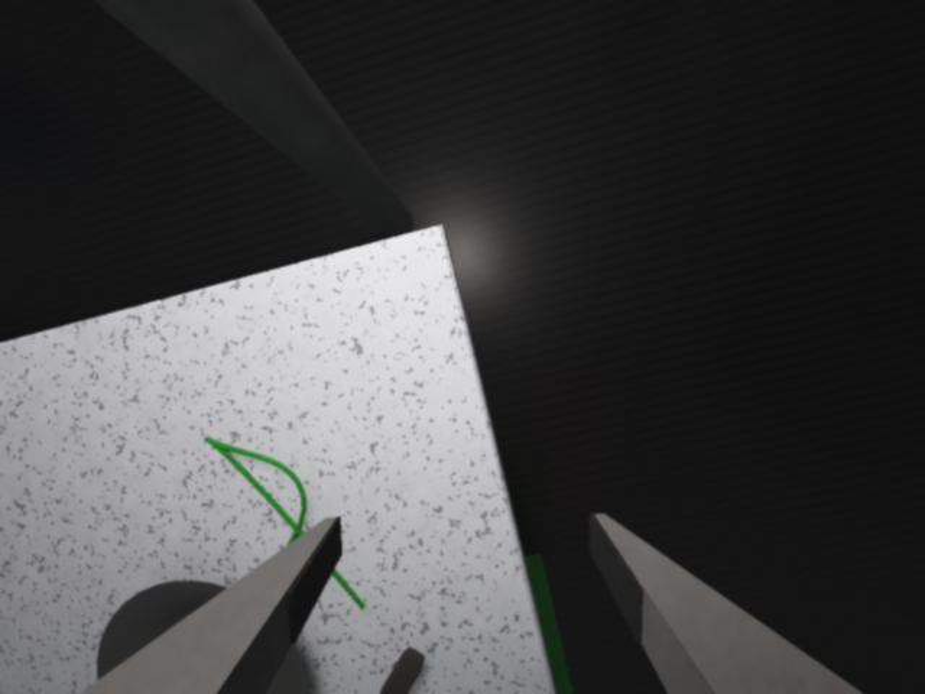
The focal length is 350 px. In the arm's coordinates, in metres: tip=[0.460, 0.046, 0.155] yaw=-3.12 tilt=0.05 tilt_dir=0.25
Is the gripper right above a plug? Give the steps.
Plug: pixel (403, 673)
Going straight down, the gripper lands at: (477, 407)
Offset right in the picture ≈ -0.055 m
Offset up in the picture ≈ -0.190 m
Picture right, in the arm's axes = (cos(yaw), sin(yaw)) = (cos(-3.12), sin(-3.12)) = (-1.000, -0.022)
Picture up, in the arm's axes = (-sin(yaw), cos(yaw)) = (0.022, -1.000)
Move = offset right × picture right + offset up × picture up = -0.055 × (-1.000, -0.022) + (-0.190) × (0.022, -1.000) = (0.051, 0.191) m
New position = tip + move = (0.460, 0.046) + (0.051, 0.191) = (0.511, 0.237) m
Distance to move = √(0.051² + 0.191²) = 0.198 m
Lined up (within 0.02 m)? 0.198 ≥ 0.02, so no
